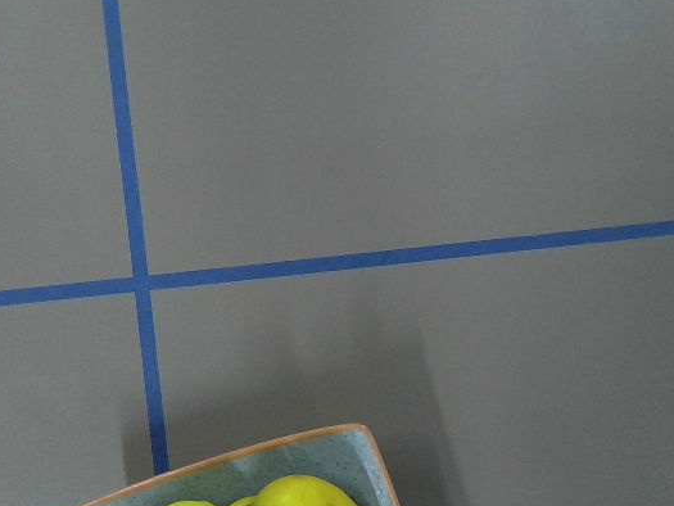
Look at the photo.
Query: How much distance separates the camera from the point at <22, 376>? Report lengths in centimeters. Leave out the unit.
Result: 39.3
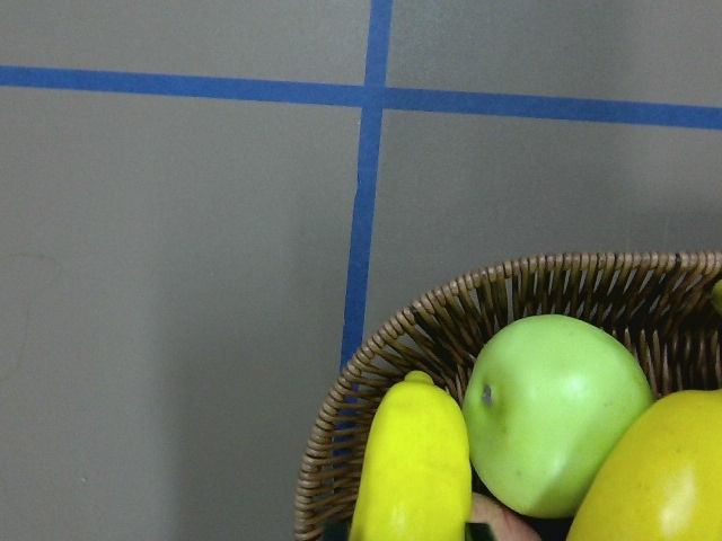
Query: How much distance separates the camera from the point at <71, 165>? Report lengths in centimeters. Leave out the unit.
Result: 26.2
